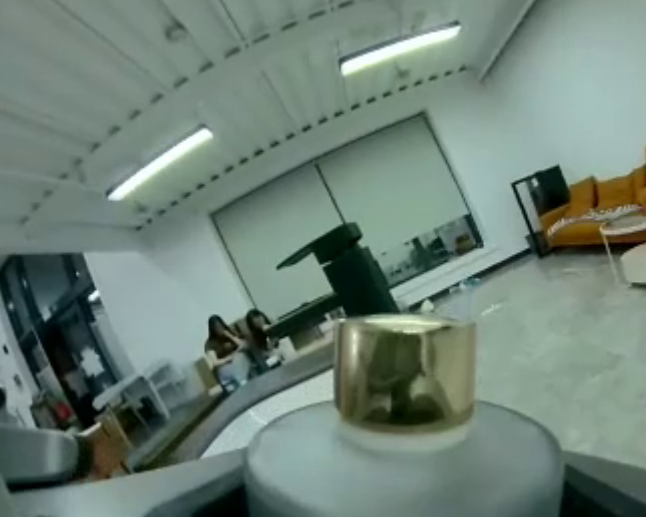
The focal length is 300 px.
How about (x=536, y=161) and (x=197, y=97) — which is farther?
(x=536, y=161)

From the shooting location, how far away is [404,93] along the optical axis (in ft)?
13.76

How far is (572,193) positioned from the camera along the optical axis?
2876mm

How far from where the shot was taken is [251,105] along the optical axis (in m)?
3.26

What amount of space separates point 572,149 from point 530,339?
2.70 m

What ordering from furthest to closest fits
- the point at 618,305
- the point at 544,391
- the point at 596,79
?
the point at 596,79 > the point at 618,305 > the point at 544,391

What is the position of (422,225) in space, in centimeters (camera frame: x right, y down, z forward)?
(145.5, -52.1, 436.1)

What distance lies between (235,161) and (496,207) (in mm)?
3802

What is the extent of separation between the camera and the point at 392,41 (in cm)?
243.6

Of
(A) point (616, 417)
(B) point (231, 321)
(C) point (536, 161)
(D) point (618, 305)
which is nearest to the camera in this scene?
(A) point (616, 417)

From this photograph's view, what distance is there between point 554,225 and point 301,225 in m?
3.47

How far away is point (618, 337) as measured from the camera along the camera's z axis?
1.09 metres

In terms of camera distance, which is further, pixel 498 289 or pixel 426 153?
pixel 426 153

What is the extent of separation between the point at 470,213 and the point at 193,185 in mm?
4046

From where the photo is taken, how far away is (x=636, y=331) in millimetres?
1021

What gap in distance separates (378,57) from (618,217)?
248.6 cm

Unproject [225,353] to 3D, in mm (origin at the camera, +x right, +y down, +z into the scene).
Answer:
(-1189, 1097, 3561)

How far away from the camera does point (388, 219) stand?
14.519ft

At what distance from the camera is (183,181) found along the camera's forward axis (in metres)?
4.16

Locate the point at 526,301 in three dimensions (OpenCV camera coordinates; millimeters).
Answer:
(1839, 363, 2324)

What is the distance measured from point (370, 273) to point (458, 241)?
176.01 inches

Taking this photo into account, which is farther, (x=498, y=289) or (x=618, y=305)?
(x=498, y=289)

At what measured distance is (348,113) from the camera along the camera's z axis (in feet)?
14.14
